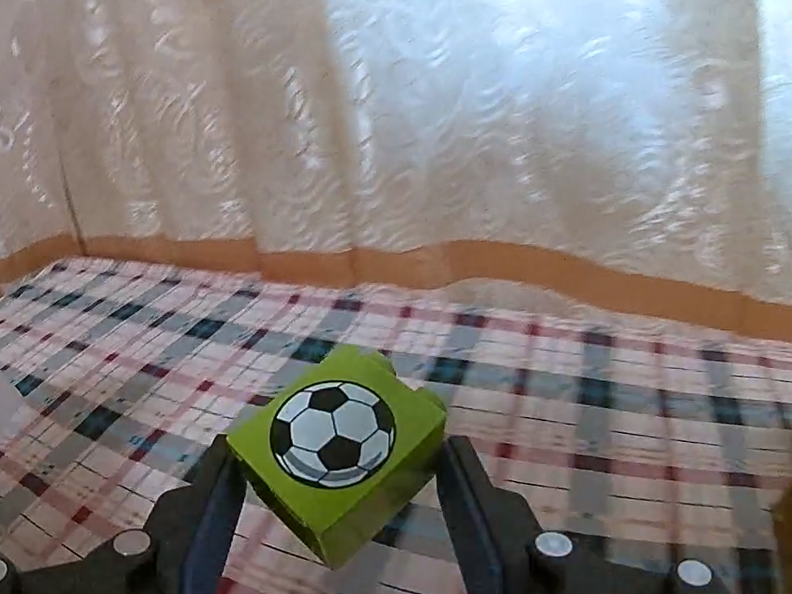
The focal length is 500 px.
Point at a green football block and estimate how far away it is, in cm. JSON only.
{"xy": [343, 446], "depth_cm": 10.1}
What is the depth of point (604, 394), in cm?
24.2
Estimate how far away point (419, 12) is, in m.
0.252
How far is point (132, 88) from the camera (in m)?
0.352
